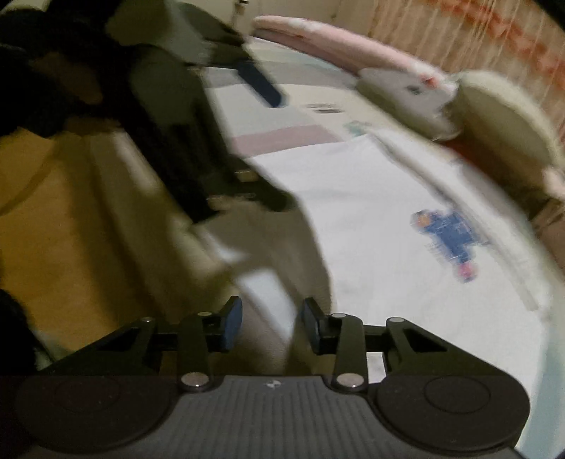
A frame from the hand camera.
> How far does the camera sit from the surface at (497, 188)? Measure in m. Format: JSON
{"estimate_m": 0.532}
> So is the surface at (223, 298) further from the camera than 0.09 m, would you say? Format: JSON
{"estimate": true}
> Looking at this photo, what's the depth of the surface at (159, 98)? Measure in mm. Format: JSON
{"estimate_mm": 87}
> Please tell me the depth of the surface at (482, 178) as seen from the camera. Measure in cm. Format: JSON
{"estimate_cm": 52.3}
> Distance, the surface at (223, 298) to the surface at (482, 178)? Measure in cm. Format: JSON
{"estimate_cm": 71.9}
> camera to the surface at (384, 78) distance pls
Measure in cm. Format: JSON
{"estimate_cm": 57.4}
